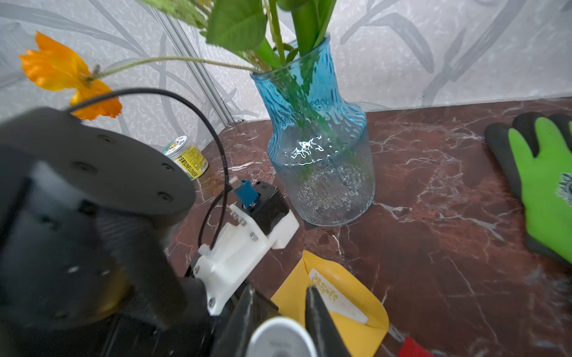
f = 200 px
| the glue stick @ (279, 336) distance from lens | 7 cm |
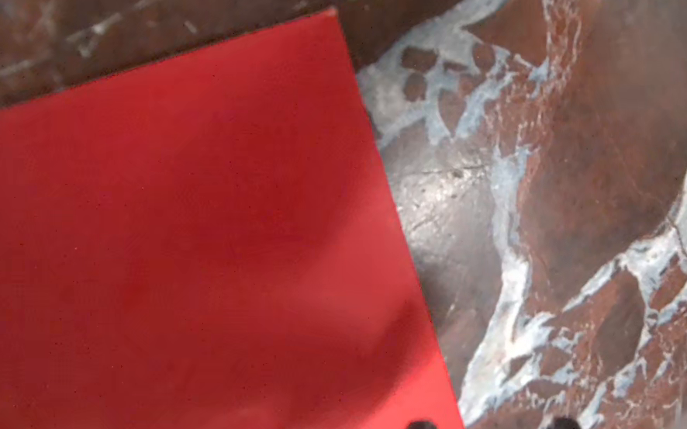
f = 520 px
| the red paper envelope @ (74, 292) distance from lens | 9 cm |
